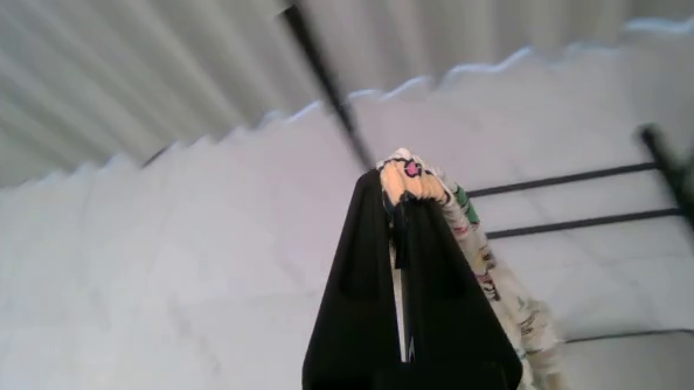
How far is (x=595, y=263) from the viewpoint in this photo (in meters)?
0.926

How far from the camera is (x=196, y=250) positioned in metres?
1.382

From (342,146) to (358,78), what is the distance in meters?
0.282

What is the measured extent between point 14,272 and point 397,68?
6.012 ft

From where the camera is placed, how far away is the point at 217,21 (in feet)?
4.088

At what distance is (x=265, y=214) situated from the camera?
136.6 centimetres

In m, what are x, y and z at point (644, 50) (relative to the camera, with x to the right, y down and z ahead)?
(0.970, -0.472, 1.195)

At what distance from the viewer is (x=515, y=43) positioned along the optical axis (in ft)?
4.294

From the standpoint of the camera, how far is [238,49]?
133.6 cm

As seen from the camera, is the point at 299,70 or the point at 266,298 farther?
the point at 299,70

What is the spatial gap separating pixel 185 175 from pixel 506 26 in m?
1.370

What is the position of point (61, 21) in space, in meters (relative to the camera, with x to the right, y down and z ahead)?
(-0.926, -0.564, 1.229)

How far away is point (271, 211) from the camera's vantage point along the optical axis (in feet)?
4.476

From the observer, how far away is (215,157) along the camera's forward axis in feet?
5.316

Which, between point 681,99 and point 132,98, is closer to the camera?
point 681,99

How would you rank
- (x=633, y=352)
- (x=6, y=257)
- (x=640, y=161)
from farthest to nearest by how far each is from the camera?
1. (x=6, y=257)
2. (x=640, y=161)
3. (x=633, y=352)

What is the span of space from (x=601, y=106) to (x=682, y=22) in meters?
0.403

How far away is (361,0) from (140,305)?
1.267 metres

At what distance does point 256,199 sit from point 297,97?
44.6 centimetres

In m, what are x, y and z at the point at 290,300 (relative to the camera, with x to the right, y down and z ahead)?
(-0.170, 0.320, 1.148)

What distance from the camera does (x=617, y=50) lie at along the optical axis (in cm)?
122.8

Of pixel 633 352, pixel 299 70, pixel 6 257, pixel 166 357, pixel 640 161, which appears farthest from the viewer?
pixel 6 257
